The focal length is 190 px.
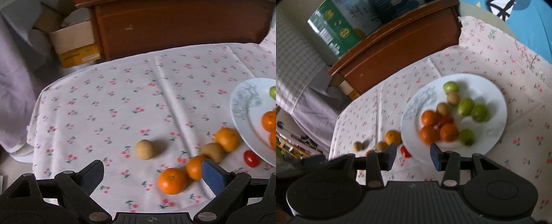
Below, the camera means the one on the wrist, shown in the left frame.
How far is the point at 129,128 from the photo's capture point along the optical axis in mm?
282

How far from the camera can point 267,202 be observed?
0.057m

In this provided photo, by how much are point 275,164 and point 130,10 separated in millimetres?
367

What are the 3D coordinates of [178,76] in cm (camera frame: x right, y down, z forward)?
(7.6, -6.7, 34.5)

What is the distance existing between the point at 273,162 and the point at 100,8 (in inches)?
15.52

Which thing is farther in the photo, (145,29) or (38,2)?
(38,2)

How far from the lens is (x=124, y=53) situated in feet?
1.332

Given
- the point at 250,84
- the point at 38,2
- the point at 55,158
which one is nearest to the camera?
the point at 55,158

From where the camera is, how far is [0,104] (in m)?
0.436

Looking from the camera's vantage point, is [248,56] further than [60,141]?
Yes

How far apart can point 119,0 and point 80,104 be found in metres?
0.211

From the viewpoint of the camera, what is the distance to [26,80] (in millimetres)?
443

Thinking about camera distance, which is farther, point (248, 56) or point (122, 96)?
point (248, 56)

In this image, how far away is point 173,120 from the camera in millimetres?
283

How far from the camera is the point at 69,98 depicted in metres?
0.343

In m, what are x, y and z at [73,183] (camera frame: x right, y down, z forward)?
(-0.033, 0.036, 0.085)

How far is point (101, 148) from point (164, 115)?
11.0cm

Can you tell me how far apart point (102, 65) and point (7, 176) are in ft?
2.066

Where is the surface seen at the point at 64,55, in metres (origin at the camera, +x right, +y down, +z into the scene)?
(-0.227, -0.171, 0.516)

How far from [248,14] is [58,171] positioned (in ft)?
1.690

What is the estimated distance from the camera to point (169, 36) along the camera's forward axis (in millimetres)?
388

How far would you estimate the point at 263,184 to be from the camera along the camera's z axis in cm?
7.4

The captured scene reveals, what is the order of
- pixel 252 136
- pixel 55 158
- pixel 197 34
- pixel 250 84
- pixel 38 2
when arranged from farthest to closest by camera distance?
pixel 38 2
pixel 197 34
pixel 250 84
pixel 55 158
pixel 252 136
